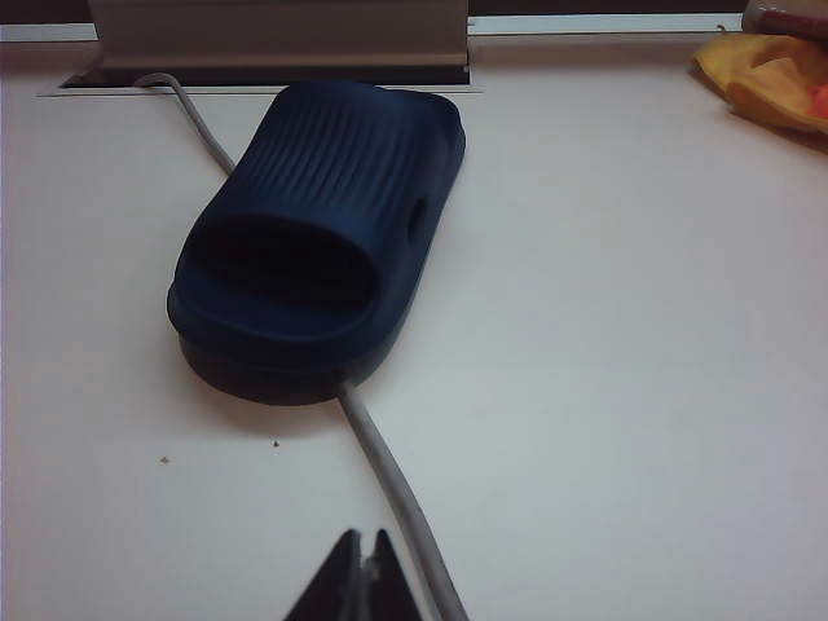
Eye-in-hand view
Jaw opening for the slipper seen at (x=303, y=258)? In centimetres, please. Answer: Approximately 10.3 cm.
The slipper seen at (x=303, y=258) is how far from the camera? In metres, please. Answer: Approximately 0.272 m.
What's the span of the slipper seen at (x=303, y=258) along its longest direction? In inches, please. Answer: Approximately 6.3 in.
